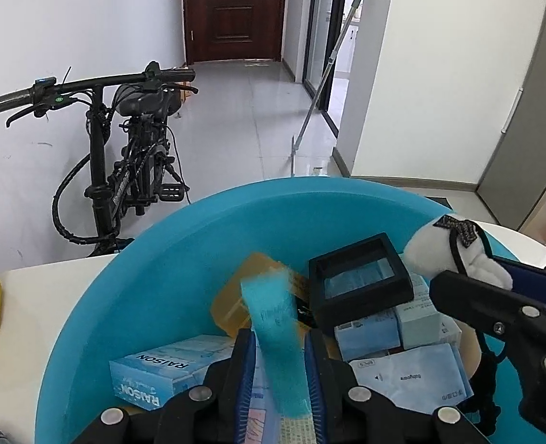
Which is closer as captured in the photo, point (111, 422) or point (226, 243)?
point (111, 422)

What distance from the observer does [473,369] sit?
0.526ft

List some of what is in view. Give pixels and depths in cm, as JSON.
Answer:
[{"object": "blue basin", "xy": [99, 321], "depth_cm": 13.4}, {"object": "teal tube", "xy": [276, 336], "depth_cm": 11.2}, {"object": "table", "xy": [41, 293], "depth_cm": 24.3}]

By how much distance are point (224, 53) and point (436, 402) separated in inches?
159.25

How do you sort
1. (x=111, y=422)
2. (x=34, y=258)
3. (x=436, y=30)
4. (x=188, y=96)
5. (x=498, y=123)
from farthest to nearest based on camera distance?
(x=188, y=96) → (x=498, y=123) → (x=436, y=30) → (x=34, y=258) → (x=111, y=422)

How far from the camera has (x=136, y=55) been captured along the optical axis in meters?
1.623

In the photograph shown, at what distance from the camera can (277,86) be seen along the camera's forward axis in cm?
277.1

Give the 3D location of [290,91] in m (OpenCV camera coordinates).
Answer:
(0.161, -1.270, 2.674)

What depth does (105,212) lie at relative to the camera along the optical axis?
65.7cm

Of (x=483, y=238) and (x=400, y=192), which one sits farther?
(x=400, y=192)

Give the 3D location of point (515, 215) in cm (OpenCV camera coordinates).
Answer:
(144.9, -9.7, 133.7)

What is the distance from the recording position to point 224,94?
2567mm

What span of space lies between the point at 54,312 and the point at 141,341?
0.157 metres

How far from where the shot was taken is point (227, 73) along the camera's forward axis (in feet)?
10.054

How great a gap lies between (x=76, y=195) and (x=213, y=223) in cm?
110.8

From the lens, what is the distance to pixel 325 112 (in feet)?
7.560

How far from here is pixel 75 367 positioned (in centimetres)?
11.2

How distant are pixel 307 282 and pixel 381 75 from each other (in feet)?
4.180
